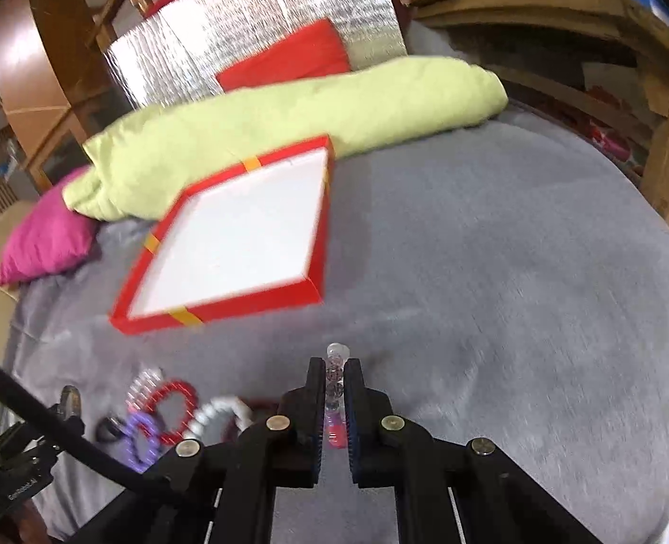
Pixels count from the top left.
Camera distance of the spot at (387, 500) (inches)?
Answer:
About 4.6 inches
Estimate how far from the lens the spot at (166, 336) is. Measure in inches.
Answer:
About 9.8 inches
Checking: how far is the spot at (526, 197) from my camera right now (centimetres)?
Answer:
About 23.5 centimetres
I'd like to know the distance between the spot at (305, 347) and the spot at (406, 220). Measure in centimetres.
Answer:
About 14.5 centimetres
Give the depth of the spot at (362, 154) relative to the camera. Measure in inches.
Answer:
About 15.3 inches
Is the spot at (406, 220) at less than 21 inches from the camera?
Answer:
Yep
